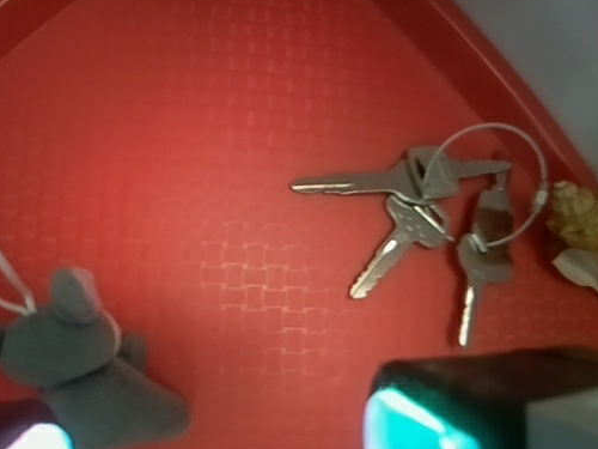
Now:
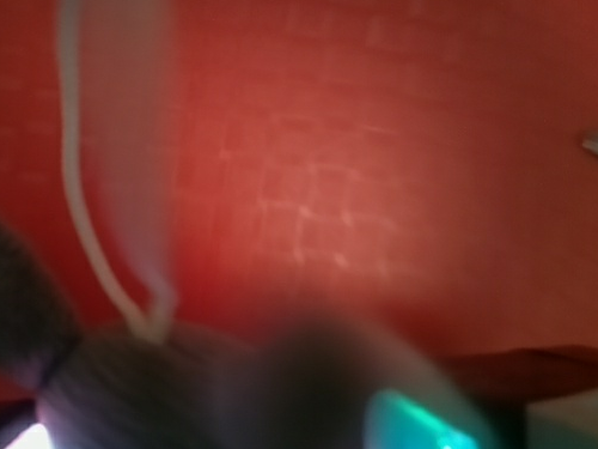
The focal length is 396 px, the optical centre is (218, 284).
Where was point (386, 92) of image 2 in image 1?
[180, 179]
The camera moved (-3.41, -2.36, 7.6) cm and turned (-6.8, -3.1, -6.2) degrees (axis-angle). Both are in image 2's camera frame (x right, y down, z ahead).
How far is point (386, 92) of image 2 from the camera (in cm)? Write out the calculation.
Same point in image 1: (180, 179)
Lens distortion: too large to triangulate
Depth by eye ≈ 7.5 cm
